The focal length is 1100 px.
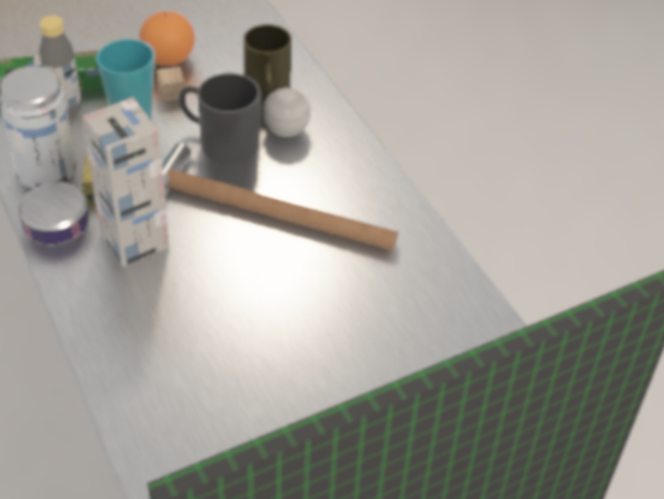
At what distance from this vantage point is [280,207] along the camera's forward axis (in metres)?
1.410

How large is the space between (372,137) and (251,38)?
23.0 centimetres

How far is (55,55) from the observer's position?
1468mm

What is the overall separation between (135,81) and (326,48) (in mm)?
1511

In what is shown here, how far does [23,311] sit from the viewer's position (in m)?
2.282

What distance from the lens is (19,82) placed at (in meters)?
1.359

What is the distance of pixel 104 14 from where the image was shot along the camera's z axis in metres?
1.713

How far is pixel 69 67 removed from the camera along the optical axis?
149.2 centimetres

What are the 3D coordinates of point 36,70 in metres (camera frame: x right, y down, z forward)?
(-0.373, -0.225, 1.376)

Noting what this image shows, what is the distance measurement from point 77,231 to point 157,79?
30.1 cm

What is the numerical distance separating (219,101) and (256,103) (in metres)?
0.086

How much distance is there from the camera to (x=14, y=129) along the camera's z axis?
1.368 metres

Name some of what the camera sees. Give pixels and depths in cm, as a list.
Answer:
- cup [128,82]: 145.5 cm
- block [169,82]: 155.4 cm
- mug [268,65]: 152.2 cm
- jar [36,127]: 136.2 cm

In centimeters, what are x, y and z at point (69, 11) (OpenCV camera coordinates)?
(-41.6, -37.6, 171.6)

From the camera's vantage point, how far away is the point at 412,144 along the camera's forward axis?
105.19 inches
